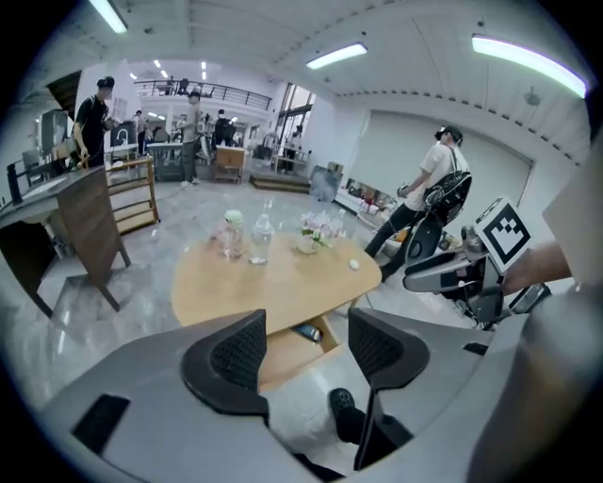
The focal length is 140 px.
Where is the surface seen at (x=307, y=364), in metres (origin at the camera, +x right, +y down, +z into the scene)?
(0.005, 0.392, 0.369)

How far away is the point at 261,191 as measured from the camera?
2.974 m

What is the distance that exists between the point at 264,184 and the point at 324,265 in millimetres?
3015

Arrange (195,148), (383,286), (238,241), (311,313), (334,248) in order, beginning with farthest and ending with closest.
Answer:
1. (195,148)
2. (383,286)
3. (334,248)
4. (238,241)
5. (311,313)

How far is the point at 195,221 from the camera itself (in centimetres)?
142.3

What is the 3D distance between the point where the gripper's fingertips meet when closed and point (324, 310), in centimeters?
41.2

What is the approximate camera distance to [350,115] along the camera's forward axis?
294.8cm

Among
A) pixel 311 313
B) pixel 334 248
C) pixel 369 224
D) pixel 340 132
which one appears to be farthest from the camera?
pixel 340 132

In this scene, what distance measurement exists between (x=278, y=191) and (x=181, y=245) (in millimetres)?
2524

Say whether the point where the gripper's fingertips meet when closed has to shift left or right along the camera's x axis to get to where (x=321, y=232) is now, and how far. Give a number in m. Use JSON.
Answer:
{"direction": "right", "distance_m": 0.065}

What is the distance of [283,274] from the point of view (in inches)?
22.11

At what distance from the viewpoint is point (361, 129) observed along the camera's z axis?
2.873 meters

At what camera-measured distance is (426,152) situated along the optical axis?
2016 millimetres

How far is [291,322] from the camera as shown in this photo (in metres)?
0.405

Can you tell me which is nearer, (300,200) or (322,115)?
(300,200)

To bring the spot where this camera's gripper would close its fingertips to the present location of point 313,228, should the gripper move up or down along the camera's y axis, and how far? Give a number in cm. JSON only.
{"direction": "up", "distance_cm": 10.9}

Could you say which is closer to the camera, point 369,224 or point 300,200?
point 369,224

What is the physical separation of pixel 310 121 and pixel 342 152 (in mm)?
1956

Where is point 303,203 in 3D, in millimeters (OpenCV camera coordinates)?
(-46, -807, 3012)

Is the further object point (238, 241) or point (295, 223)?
point (295, 223)

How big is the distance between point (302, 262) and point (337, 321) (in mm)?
597

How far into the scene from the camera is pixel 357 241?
6.188ft

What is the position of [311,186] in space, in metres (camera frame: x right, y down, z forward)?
(0.143, -1.450, 3.660)

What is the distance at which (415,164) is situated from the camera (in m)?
2.252

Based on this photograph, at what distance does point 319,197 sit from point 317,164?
1.333m

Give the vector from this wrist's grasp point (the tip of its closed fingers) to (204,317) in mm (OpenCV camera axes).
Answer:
(-295, 165, 218)

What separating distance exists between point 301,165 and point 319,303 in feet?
16.116
